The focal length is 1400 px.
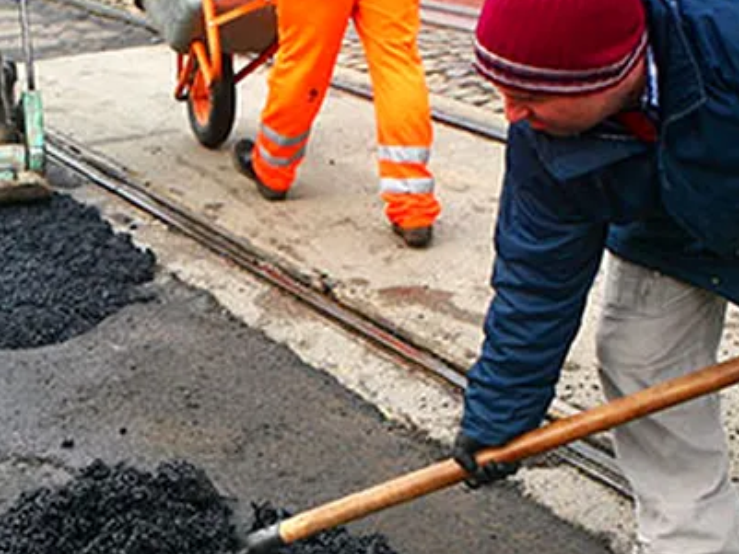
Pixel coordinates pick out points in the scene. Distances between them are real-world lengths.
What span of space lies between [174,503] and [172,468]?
186 millimetres

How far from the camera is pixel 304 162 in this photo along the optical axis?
5.94 meters

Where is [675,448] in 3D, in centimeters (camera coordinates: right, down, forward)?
(60, 34, 292)

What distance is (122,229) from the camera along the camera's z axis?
5180mm

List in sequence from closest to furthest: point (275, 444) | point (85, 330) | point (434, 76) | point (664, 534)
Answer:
point (664, 534)
point (275, 444)
point (85, 330)
point (434, 76)

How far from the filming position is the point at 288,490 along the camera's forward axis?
340cm

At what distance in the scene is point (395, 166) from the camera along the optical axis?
16.1 ft

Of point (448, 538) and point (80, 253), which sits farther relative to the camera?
point (80, 253)

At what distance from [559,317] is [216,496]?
1.06m

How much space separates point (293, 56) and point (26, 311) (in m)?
1.36

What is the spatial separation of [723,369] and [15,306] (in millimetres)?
2487

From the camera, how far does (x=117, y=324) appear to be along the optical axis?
4342mm

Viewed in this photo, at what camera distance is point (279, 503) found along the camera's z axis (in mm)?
3346

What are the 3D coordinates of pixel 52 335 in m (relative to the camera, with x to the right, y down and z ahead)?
(-0.97, 0.18, 4.23)

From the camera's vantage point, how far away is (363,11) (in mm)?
4931

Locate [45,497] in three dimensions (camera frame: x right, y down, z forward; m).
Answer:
(-0.76, 0.52, 3.25)

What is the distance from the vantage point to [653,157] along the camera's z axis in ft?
8.04

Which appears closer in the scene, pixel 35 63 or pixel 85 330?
pixel 85 330

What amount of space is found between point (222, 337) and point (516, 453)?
1.71 metres

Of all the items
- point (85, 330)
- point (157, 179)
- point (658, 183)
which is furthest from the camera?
point (157, 179)

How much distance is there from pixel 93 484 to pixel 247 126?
3473mm

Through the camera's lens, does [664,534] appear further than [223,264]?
No

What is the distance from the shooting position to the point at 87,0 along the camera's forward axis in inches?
394
